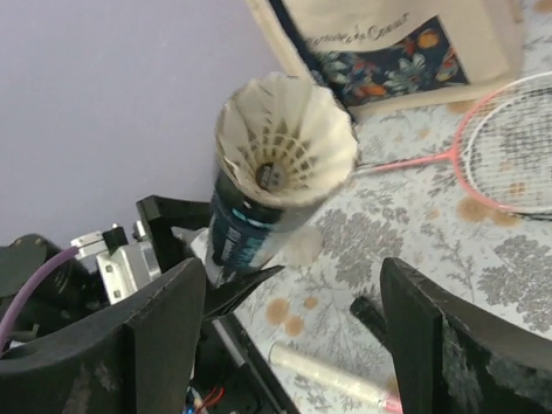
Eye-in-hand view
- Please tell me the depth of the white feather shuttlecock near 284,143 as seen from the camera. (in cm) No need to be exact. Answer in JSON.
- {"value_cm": 24}
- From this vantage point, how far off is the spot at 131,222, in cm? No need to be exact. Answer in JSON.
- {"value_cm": 83}
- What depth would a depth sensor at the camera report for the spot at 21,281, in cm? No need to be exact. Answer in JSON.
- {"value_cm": 36}
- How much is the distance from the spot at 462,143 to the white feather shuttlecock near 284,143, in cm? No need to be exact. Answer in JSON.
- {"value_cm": 46}
